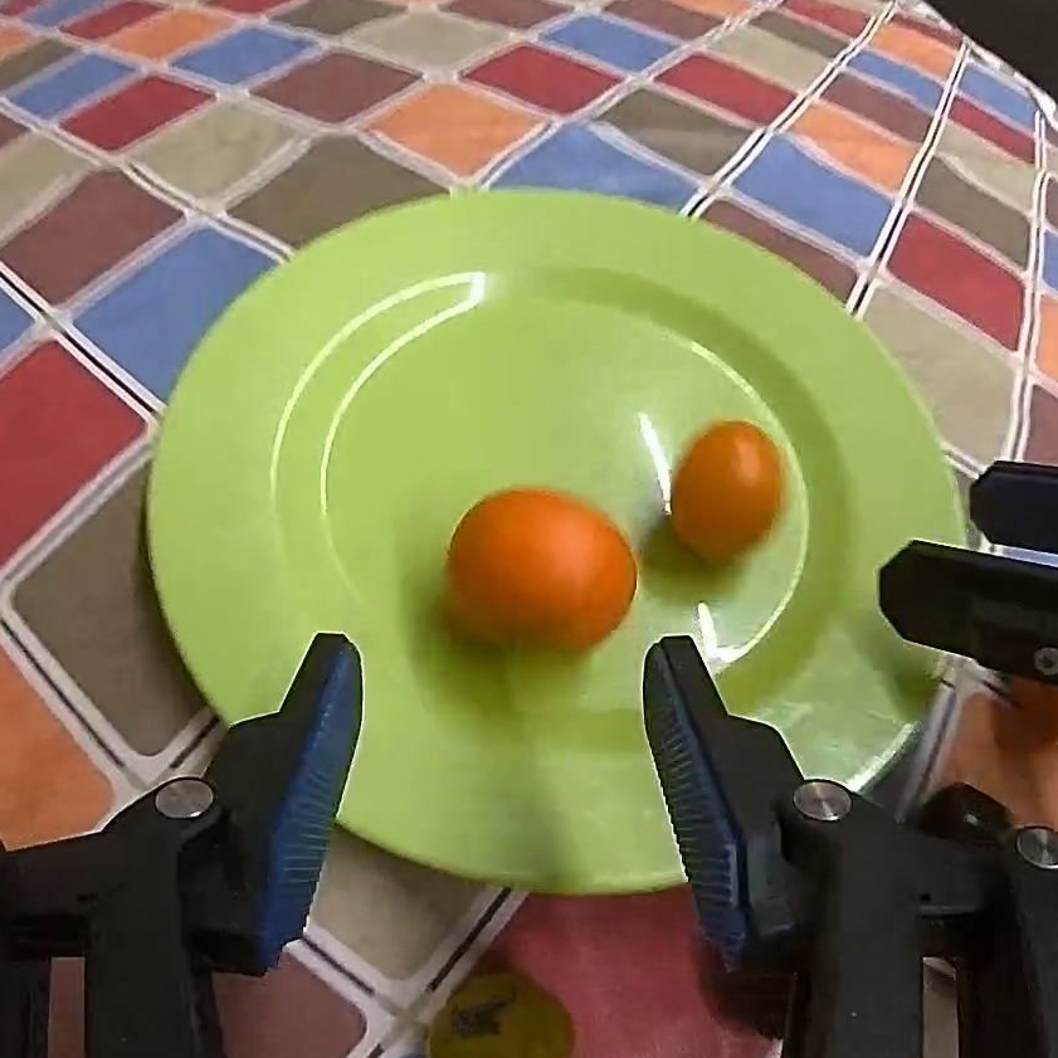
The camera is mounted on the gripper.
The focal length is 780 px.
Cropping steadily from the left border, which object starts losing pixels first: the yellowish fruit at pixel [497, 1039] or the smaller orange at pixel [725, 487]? the yellowish fruit
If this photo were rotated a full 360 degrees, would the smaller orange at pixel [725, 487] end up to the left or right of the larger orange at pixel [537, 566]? right
